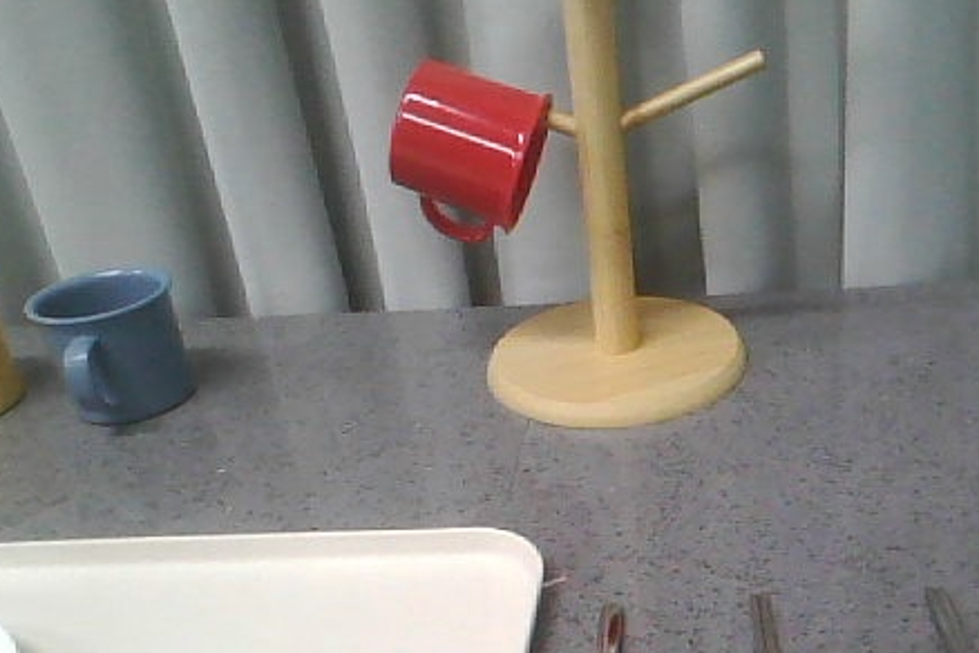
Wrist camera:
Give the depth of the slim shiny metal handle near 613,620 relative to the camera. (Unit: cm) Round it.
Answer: around 45 centimetres
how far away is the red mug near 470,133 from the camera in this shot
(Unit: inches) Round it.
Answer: around 22 inches
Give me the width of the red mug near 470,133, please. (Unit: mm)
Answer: around 73 millimetres
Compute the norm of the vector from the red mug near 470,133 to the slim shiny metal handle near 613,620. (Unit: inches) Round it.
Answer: around 10 inches
